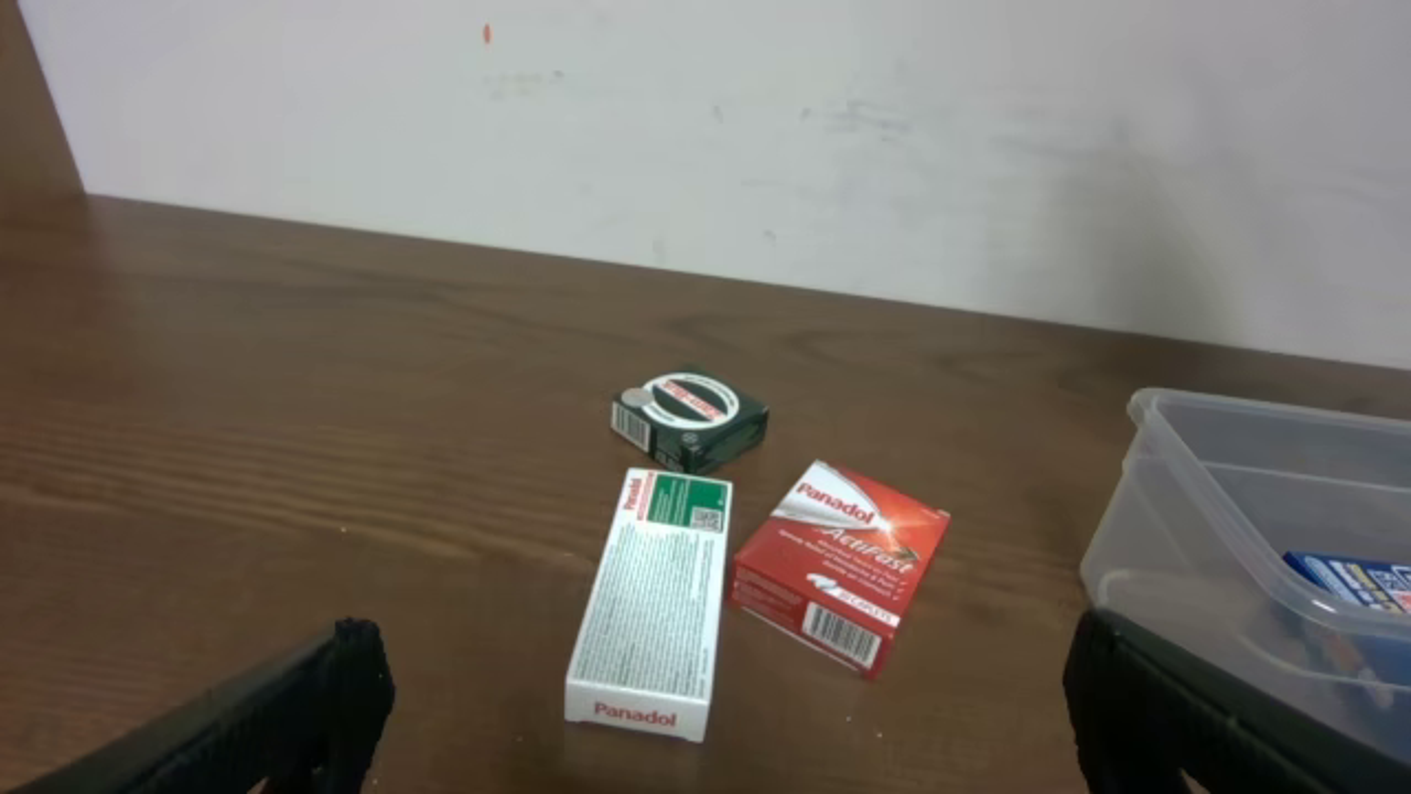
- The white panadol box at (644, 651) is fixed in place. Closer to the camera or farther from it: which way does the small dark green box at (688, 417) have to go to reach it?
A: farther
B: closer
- B
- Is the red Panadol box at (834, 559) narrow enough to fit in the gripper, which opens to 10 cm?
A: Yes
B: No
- A
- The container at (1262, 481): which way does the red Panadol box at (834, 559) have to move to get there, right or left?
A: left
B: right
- B
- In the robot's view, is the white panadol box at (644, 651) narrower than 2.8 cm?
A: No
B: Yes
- A
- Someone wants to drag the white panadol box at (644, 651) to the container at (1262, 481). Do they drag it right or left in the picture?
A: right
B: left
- A
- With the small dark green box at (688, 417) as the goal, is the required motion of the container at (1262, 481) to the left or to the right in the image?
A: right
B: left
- B
